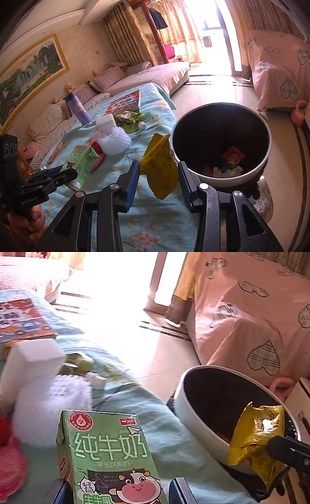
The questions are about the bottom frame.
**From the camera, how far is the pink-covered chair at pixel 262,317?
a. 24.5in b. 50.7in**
b

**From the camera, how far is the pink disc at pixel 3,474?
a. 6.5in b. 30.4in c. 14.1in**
a

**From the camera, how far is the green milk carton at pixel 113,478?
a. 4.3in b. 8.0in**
a

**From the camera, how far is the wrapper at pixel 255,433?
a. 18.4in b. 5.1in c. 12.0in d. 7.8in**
d

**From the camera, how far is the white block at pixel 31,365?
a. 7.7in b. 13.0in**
a

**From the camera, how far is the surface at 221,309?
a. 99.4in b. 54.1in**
b

